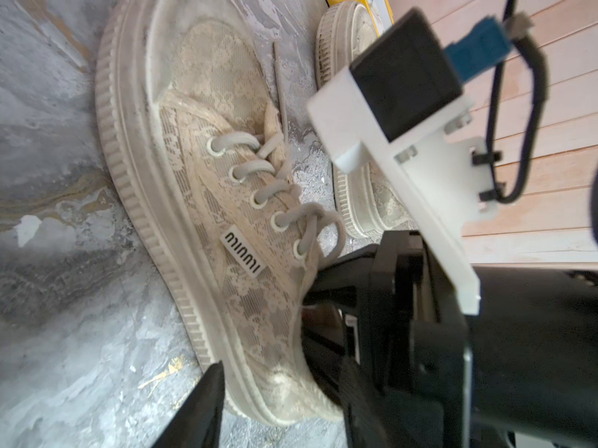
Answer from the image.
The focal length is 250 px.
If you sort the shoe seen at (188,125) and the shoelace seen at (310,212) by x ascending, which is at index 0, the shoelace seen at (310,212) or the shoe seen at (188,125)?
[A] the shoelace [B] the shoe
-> [B]
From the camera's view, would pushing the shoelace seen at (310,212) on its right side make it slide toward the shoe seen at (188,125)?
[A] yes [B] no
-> [A]
